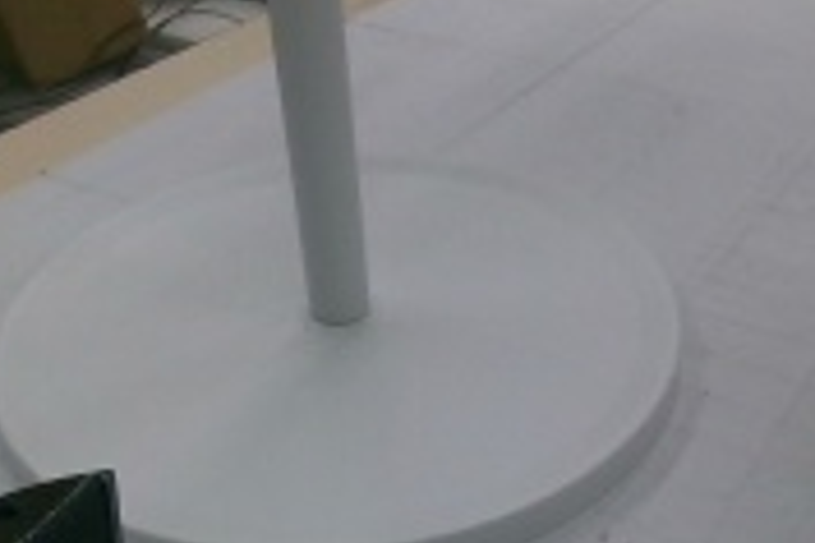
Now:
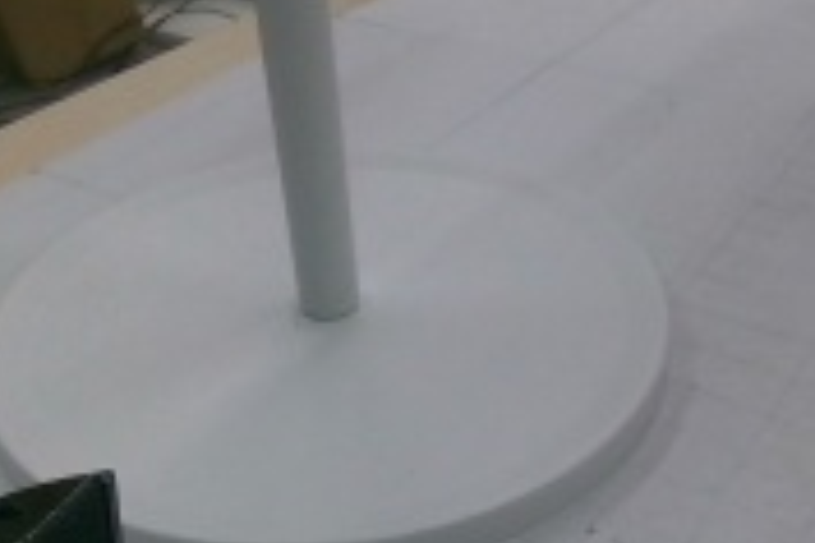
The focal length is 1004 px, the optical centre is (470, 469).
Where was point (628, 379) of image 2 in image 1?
[640, 385]
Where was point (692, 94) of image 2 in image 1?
[701, 98]
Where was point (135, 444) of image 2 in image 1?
[145, 450]
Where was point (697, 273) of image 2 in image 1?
[707, 279]
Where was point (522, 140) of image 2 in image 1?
[530, 144]
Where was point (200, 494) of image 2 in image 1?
[211, 500]
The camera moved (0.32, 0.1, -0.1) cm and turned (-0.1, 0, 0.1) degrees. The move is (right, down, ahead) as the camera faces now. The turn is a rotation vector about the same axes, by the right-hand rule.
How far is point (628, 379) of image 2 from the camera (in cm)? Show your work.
Match in image 1: (640, 385)
Lens distortion: small
Without the rotation = (640, 385) rotated by (0.1, 0, -0.1) degrees = (640, 383)
Shift in x = 640 - 628 = 12 px
Pixels from centre = 640 - 470 = 170 px
Depth = (focal length * move right - pixels from centre * move ahead) / shift = (1004 * 0.32 - 170 * (-0.1)) / 12 = (321.28 - (-17)) / 12 = 338.28 / 12 = 28.2 cm
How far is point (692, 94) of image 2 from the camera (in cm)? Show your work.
Match in image 1: (701, 98)
Lens distortion: small
Without the rotation = (701, 98) rotated by (0.1, 0, -0.1) degrees = (700, 96)
Shift in x = 700 - 692 = 8 px, too small to triangulate
Depth by eye ≈ 45.5 cm
